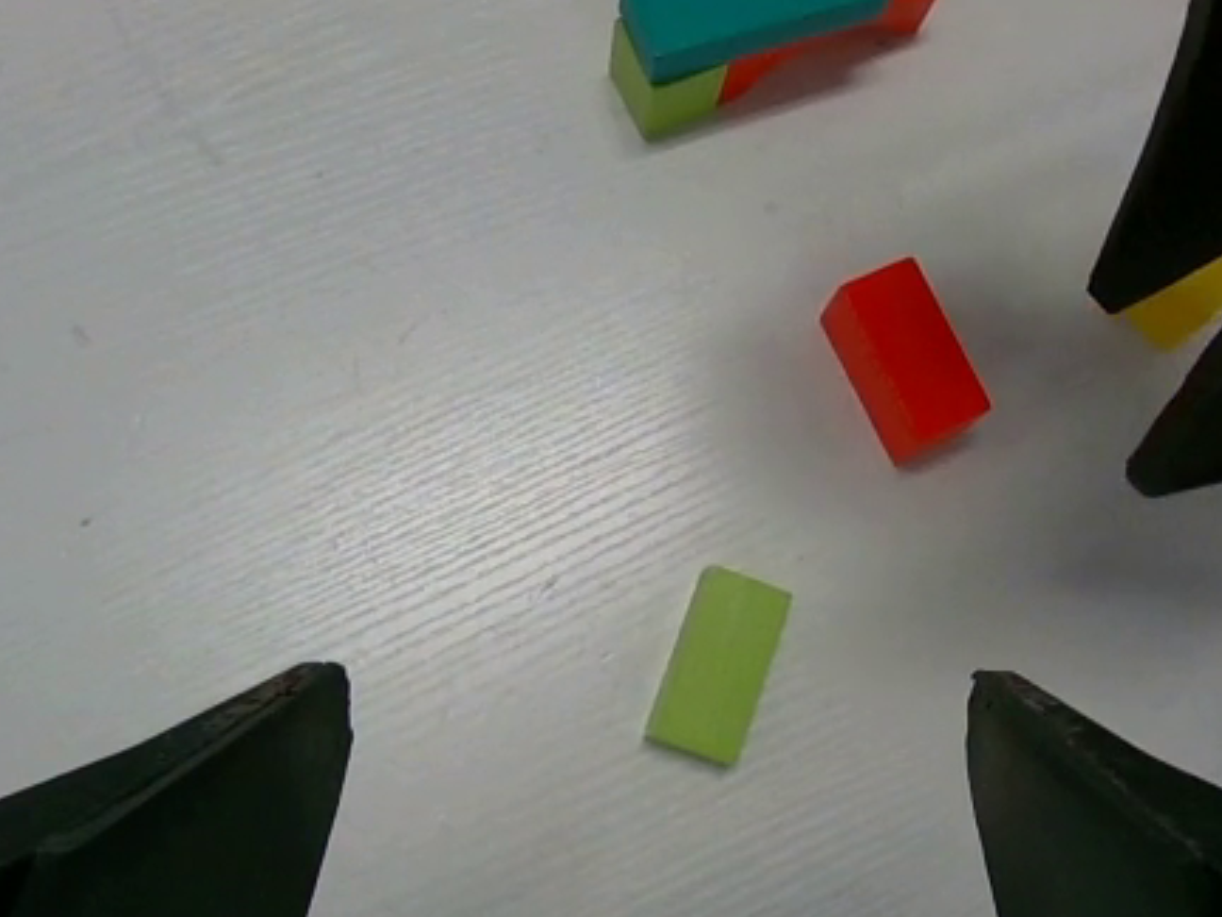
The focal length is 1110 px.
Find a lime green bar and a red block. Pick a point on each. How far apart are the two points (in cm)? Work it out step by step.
Lime green bar: at (702, 711), depth ≈ 29.7 cm
Red block: at (886, 324), depth ≈ 31.0 cm
Difference in the image plane ≈ 11.8 cm
Depth difference = 31.0 - 29.7 = 1.3 cm
Distance = √(difference in the image plane² + depth difference²) = √(11.8² + 1.3²) = 11.9 cm
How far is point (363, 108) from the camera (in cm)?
32.4
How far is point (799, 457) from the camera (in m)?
0.325
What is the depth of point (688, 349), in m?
0.326
